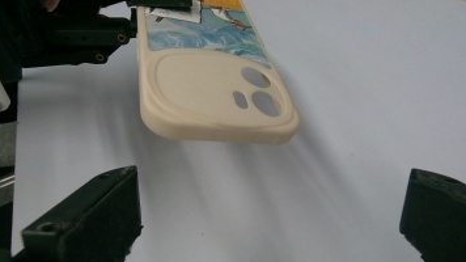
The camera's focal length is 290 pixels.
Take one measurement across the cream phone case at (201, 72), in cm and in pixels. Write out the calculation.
True span ≈ 7.1 cm
Endpoints: (140, 75), (275, 70)
Span in pixels = sqrt((275 - 140)^2 + (75 - 70)^2) = 135 px
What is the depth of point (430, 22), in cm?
30.3
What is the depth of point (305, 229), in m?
0.19
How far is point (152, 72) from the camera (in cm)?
13.6
